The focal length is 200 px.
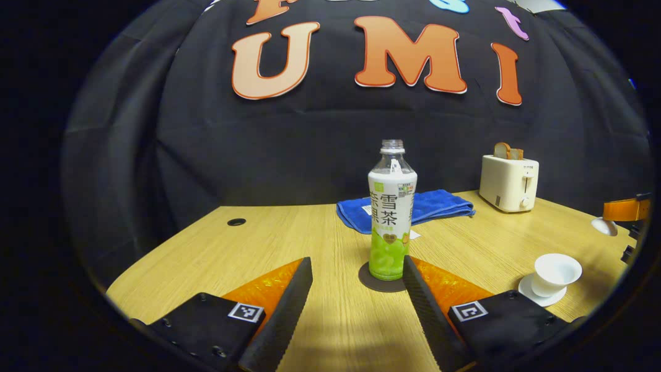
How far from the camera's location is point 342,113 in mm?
460

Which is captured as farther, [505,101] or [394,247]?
[505,101]

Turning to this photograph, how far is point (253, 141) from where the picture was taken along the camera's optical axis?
1.676 ft

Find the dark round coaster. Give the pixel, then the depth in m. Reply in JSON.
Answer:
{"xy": [373, 284], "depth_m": 0.219}

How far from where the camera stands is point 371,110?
45.0 centimetres

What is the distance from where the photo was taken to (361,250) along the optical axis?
308 millimetres

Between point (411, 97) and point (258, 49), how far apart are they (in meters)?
0.462

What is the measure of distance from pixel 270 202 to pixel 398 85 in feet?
1.669

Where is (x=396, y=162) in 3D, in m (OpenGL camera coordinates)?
(0.065, 0.027, -0.187)

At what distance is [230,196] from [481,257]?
66.0cm

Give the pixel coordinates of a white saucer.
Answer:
(528,292)

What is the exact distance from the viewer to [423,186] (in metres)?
0.515

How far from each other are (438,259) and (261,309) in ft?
0.841

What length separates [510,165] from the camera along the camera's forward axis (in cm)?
29.9

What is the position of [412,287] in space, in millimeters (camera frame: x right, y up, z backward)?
(50, -76, -105)

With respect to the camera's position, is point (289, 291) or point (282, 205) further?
point (282, 205)

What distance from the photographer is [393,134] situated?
467 millimetres

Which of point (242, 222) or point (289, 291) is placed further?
point (242, 222)

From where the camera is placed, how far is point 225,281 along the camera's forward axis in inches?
9.02
